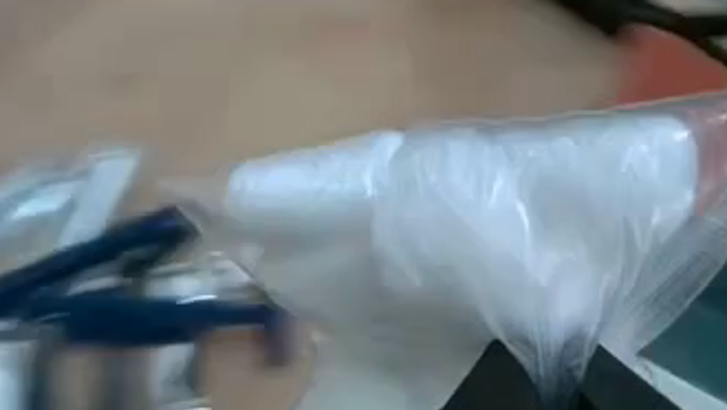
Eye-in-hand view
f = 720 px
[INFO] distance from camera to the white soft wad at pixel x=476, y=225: 10.4 cm
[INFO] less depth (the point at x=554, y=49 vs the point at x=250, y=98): the point at x=250, y=98
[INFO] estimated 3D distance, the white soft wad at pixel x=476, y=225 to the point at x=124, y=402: 25.0 cm
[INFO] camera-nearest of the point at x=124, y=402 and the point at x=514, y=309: the point at x=514, y=309
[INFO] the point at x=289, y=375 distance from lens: 34.0 cm
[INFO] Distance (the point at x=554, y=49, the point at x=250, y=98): 26.9 cm
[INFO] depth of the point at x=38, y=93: 38.6 cm
